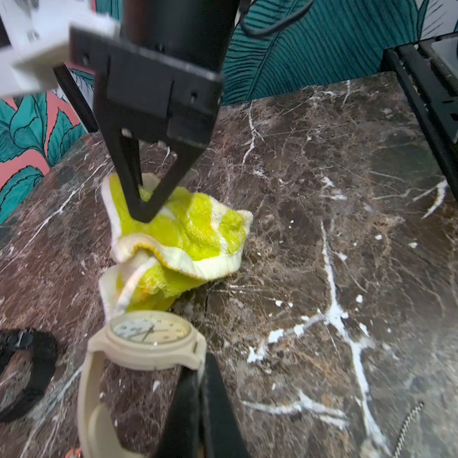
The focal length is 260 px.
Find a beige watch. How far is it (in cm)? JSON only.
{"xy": [149, 349], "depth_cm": 8.2}
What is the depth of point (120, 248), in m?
0.18
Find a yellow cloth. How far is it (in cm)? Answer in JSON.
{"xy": [182, 250], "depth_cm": 19.1}
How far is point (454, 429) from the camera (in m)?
0.15
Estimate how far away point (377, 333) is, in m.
0.20
